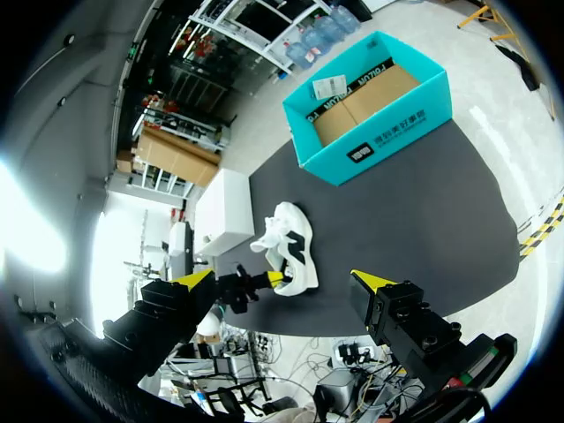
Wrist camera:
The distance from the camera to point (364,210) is 44 centimeters.
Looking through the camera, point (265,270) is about 68 centimeters away.
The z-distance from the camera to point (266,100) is 261 centimeters.
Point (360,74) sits 43 centimeters from the camera.
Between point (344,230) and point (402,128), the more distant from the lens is point (344,230).
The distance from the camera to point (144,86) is 257 centimeters.
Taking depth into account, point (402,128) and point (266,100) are 285 centimeters apart.
